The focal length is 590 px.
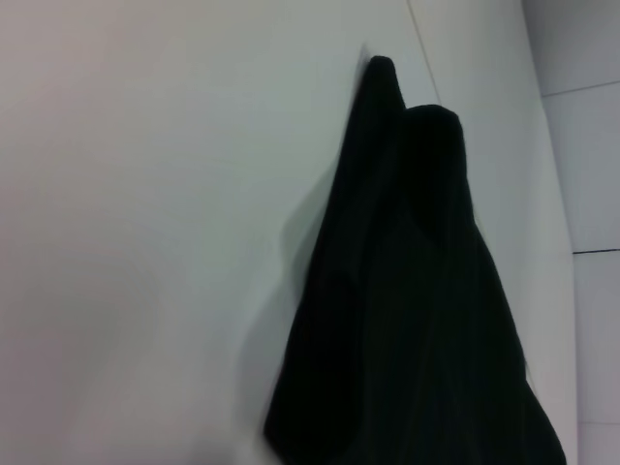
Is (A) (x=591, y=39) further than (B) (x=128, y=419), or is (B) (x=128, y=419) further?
(A) (x=591, y=39)

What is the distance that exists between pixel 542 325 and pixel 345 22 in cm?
58.5

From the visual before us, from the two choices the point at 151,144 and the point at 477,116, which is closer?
the point at 151,144

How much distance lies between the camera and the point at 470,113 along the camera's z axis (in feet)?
1.737

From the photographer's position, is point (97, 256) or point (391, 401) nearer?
point (97, 256)

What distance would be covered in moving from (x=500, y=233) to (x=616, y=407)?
0.570 meters

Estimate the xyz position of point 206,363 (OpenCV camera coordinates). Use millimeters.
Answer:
(-28, 38, 174)

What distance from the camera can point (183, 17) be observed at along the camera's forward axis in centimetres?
18.2

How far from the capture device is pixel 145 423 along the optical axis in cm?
15.0

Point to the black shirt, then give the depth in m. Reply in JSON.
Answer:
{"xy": [418, 320], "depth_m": 0.298}

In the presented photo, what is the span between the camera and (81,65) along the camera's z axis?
0.145 m

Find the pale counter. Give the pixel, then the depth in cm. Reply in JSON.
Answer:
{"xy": [146, 224], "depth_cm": 15.8}

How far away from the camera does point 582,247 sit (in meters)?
1.182

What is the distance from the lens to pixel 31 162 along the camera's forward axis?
12.9 cm

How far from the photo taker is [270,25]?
0.230 m

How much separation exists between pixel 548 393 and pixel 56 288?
74.4cm

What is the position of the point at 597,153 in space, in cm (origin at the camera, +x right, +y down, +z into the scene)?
(51.7, -14.5, 104.9)

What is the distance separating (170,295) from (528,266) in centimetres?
64.1

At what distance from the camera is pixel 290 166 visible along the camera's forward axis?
231mm
